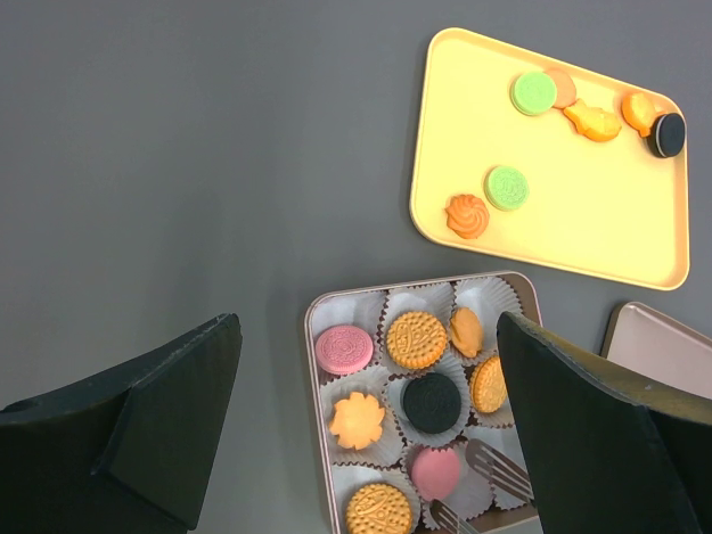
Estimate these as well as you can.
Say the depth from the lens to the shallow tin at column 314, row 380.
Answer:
12.7 in
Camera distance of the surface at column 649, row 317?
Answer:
17.2 in
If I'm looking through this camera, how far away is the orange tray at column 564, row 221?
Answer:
17.1 in
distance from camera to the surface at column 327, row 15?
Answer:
16.2 in
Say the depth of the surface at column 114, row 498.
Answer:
3.1 in
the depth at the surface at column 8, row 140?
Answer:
13.1 in
